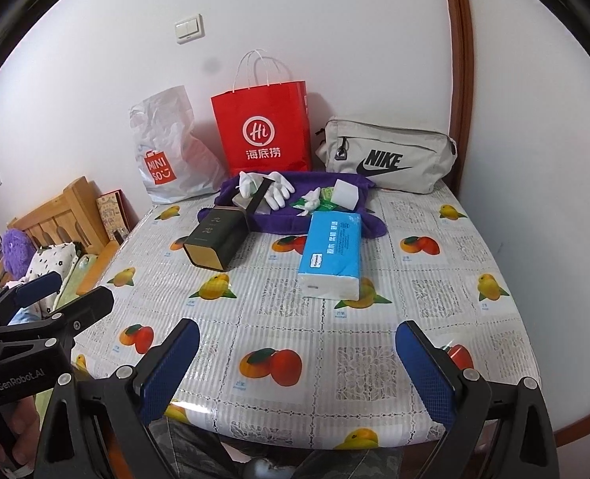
Measure the straight-line distance from the surface at (265,210) to the surface at (265,419). (Unit: inches)

16.5 inches

Which of the two, the surface at (265,210) or the surface at (246,301), is further from the camera?

the surface at (265,210)

Where along the depth axis is the surface at (265,419), counting from the camera, in inches?

9.1 inches

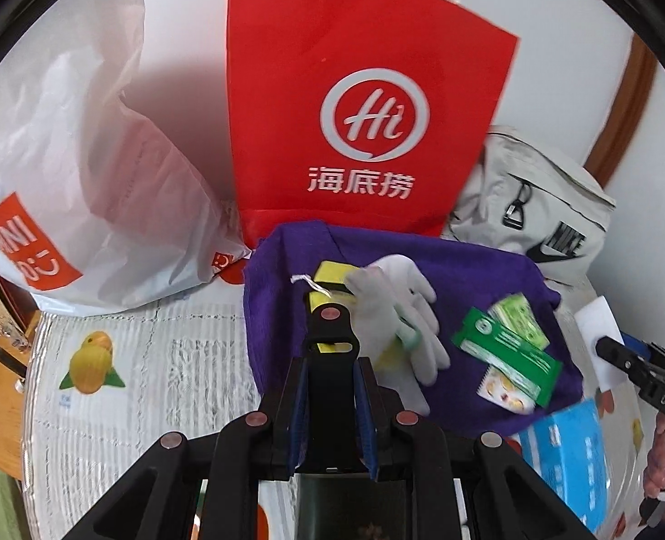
Measure the straight-line distance from the surface at (225,252) to the surface at (348,414). (Unit: inches)

8.6 inches

Which of the two, the surface at (541,165) or the surface at (348,414), is further from the camera?

the surface at (541,165)

Where along the depth axis is the surface at (210,71), counting from the camera, in inches?

8.7 inches

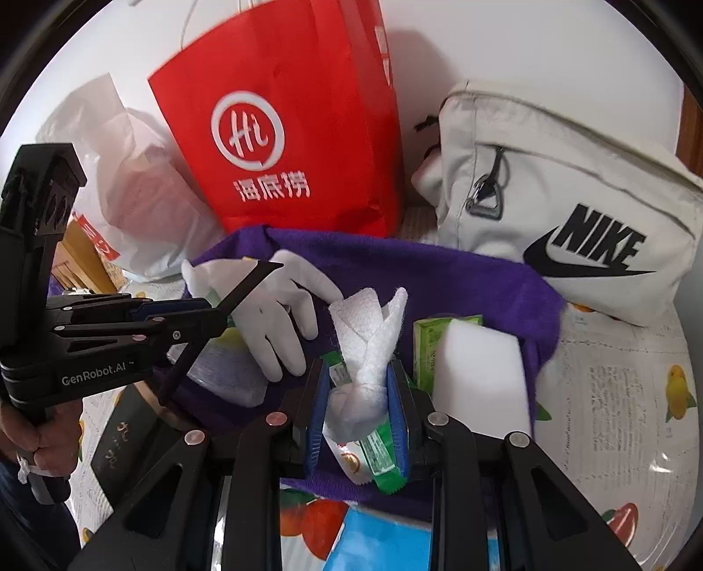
Measure the straight-line distance from the surface at (423,315) to the surface at (527,162). (Unit: inches)

6.2 inches

Which of the two, the surface at (478,121) or the surface at (312,449), is further from the camera?

the surface at (478,121)

Where along the depth axis is the surface at (527,162), counting from the camera, in inches?

6.4 inches

